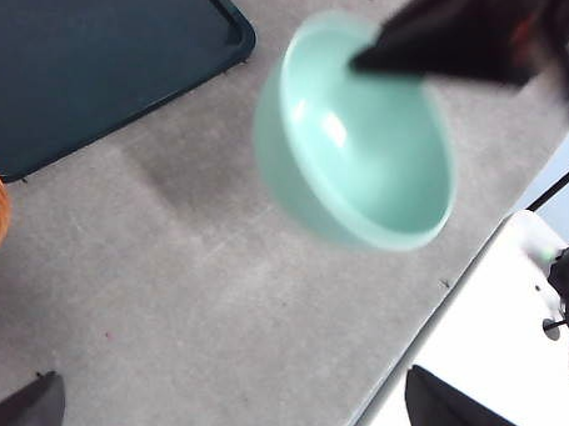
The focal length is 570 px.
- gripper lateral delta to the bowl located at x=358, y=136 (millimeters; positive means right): 77
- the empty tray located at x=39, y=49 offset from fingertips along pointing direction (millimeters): 314
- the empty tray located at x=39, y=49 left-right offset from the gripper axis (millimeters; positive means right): -138
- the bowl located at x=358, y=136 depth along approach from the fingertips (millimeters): 264
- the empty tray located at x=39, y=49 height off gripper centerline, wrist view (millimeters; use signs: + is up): 62
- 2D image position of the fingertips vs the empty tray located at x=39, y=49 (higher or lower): lower
